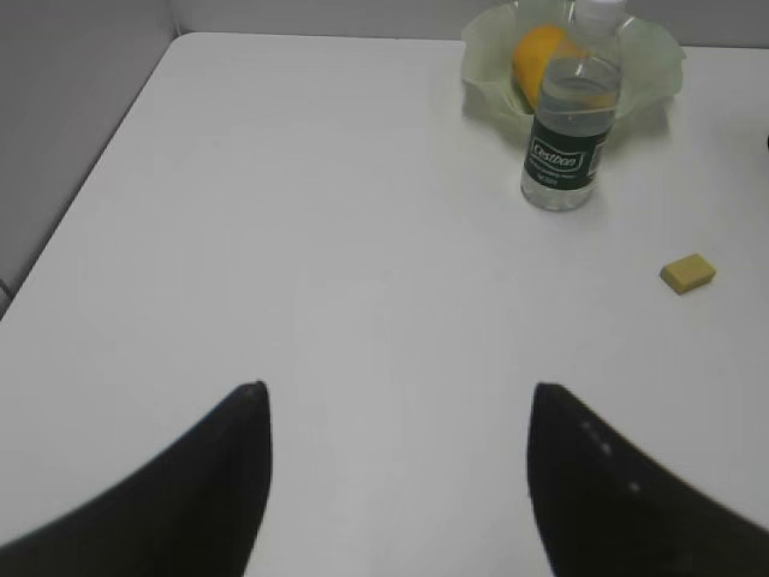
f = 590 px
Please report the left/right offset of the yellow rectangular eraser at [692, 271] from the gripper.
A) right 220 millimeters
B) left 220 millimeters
A) right 220 millimeters
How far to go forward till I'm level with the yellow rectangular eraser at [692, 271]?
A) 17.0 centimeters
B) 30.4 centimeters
B) 30.4 centimeters
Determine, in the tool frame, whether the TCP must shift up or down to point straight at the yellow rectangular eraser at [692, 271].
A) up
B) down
B) down
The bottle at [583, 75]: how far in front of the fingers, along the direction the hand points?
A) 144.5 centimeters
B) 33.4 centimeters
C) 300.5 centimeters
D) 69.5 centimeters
B) 33.4 centimeters
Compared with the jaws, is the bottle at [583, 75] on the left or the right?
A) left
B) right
B) right
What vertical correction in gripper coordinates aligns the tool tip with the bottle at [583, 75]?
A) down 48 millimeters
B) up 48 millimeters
B) up 48 millimeters
